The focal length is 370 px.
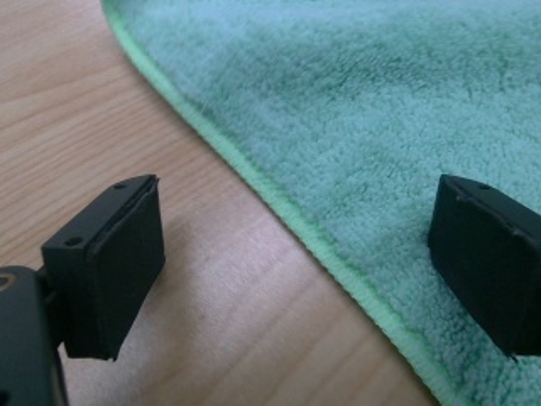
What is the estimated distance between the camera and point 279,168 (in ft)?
0.336

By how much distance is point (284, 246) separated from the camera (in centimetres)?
10.5

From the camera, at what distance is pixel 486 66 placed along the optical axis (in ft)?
0.387

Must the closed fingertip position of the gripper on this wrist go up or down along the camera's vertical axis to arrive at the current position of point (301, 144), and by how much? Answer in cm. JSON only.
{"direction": "up", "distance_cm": 2.3}

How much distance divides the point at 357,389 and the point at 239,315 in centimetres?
3.5

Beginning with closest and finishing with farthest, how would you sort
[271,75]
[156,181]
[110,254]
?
[110,254], [156,181], [271,75]

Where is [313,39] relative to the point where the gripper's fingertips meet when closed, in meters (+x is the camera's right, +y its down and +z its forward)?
(0.002, -0.057, 0.001)

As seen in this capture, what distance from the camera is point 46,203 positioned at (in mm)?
111

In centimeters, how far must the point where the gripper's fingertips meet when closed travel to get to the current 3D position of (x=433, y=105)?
5.4

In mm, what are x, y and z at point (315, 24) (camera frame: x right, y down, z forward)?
(14, -57, 116)

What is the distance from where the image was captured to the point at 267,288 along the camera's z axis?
100 mm

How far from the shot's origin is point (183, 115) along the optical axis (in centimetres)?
11.5

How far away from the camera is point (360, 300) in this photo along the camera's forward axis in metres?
0.096

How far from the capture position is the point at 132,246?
0.251ft

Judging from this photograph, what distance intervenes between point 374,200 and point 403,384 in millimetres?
46

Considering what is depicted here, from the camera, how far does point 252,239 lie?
0.346 ft

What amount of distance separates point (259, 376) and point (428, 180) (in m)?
0.068

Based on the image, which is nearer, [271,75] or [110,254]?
[110,254]

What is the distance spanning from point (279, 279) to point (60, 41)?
0.402 feet

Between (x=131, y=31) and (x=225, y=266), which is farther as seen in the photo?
(x=131, y=31)

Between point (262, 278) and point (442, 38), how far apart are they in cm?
9.7

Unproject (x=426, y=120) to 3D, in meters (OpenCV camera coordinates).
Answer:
(0.047, -0.025, 0.109)

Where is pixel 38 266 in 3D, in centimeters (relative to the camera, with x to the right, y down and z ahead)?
(-6.6, 1.8, 10.3)

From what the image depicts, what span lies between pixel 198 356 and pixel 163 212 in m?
0.042

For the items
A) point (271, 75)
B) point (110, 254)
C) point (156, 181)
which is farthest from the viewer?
point (271, 75)

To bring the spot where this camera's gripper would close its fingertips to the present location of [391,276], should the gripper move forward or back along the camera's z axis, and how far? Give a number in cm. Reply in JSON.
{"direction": "back", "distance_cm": 2.2}
